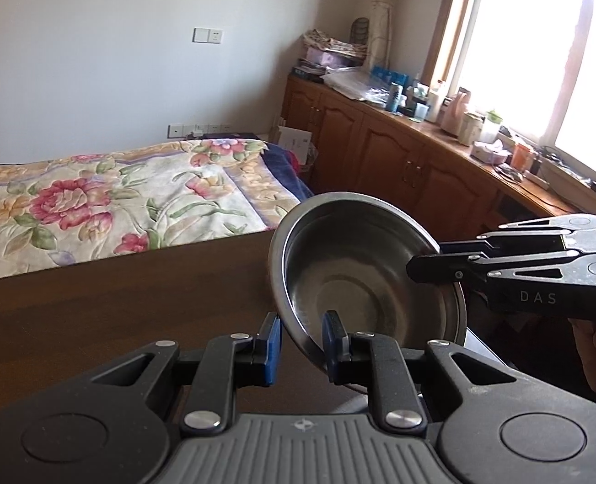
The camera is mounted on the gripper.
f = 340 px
What's the distance to the large steel bowl at (347, 271) from the camera position? Measure in millimeters. approximately 223 mm
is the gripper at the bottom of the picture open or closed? it's open, with a gap between its two fingertips.
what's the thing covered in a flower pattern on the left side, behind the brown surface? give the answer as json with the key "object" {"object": "floral bedspread"}
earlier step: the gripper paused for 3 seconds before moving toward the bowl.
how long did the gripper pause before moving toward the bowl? it paused for 3 seconds.
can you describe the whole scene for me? a shiny metal bowl is tilted on its side near a dark brown surface, with a gripper in the foreground and another one reaching in from the right. behind them there's a floral bedspread, and a long wooden cabinet covered with bottles and other clutter runs under a bright window.
what is the distance from camera to the point at (45, 158) minus the distance to the dark wooden table at (96, 313)
Measure in millimeters. approximately 1229 mm
